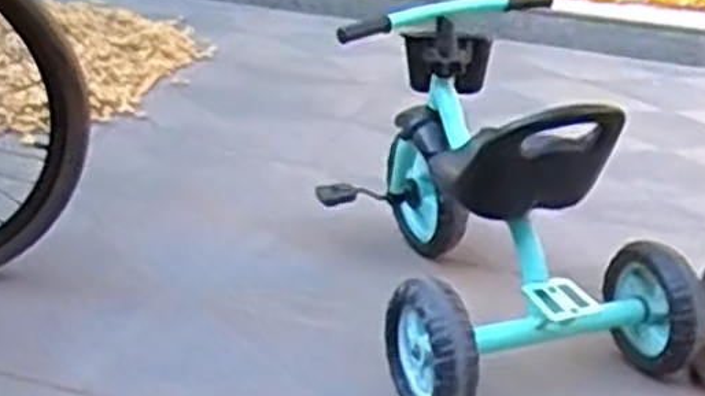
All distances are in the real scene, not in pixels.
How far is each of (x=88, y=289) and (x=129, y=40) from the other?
967 millimetres

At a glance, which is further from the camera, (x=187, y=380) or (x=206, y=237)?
(x=206, y=237)

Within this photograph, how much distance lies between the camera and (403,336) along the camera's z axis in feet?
4.395

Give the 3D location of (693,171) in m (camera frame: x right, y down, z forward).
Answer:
(0.692, -0.053, 1.990)

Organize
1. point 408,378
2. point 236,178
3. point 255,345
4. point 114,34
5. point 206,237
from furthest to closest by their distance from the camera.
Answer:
point 114,34, point 236,178, point 206,237, point 255,345, point 408,378

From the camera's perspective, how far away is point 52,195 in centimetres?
156.1

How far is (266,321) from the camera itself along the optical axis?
5.097 feet

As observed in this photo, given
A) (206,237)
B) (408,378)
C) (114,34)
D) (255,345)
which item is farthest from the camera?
(114,34)

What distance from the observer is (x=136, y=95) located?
7.297ft

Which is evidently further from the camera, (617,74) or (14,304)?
(617,74)

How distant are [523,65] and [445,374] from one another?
138.3 centimetres

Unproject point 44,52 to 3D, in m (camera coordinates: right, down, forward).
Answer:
(-0.427, -0.202, 1.377)

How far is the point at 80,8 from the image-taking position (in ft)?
8.529

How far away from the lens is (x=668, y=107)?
233.5 centimetres

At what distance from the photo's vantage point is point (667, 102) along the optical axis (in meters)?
2.363

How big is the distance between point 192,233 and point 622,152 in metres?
0.838

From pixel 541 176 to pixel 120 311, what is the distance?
71.9cm

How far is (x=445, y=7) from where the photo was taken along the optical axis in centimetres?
147.5

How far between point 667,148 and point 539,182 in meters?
0.762

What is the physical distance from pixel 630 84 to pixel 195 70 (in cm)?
108.1

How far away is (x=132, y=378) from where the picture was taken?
1.455m

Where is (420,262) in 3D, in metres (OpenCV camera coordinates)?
(0.120, 0.114, 1.748)

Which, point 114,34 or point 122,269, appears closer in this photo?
point 122,269
